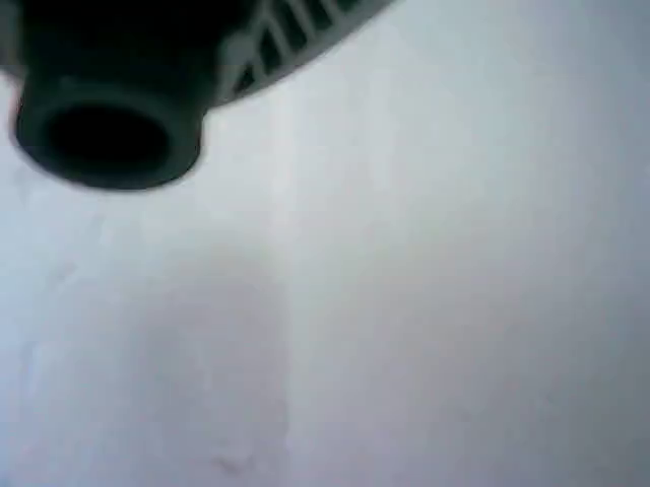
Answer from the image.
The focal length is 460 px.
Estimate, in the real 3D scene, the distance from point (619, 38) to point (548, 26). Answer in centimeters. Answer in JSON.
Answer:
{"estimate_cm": 2.6}
